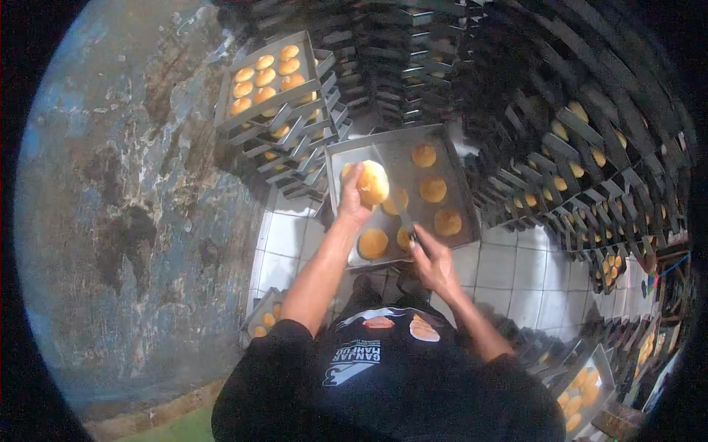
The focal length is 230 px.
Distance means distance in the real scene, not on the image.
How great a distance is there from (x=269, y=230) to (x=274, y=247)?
13.5cm

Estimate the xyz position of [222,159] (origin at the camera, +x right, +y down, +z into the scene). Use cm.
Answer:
(-76.7, -32.5, 105.5)

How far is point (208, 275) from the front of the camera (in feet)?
3.357

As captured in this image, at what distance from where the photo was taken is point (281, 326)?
0.337 metres

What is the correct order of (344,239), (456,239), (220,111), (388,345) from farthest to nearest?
(220,111), (456,239), (344,239), (388,345)

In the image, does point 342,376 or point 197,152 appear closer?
point 342,376

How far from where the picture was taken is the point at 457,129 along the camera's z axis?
165.5 centimetres

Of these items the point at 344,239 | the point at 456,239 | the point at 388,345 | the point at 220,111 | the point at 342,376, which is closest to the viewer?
the point at 342,376

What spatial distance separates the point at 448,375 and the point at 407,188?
2.047 ft

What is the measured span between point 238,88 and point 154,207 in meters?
0.624

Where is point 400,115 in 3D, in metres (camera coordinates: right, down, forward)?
(0.262, -0.678, 1.378)

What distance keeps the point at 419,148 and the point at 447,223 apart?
292 millimetres

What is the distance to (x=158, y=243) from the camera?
67.9cm

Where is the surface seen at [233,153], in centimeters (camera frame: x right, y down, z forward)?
(-74.8, -37.8, 114.3)

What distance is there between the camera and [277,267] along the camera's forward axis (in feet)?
5.039

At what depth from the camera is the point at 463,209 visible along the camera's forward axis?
711 millimetres

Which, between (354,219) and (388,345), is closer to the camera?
(388,345)

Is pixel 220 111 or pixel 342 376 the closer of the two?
pixel 342 376

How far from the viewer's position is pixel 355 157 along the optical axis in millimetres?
853

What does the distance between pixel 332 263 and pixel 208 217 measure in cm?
94.6

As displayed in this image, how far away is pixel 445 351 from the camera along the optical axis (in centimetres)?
30.9

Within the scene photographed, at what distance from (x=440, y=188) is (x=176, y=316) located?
1.328 m

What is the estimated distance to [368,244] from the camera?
2.385ft
